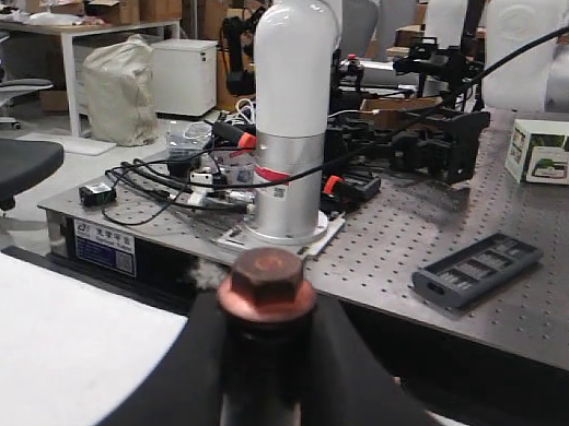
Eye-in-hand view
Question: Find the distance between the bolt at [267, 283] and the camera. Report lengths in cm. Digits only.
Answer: 10.8

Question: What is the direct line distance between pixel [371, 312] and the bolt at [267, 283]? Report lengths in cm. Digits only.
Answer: 52.4

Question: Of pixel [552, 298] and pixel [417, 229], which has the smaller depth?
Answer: pixel [552, 298]

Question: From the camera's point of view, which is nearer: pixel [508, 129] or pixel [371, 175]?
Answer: pixel [371, 175]

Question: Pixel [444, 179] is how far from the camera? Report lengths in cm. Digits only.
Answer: 93.7

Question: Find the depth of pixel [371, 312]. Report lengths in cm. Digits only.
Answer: 61.2

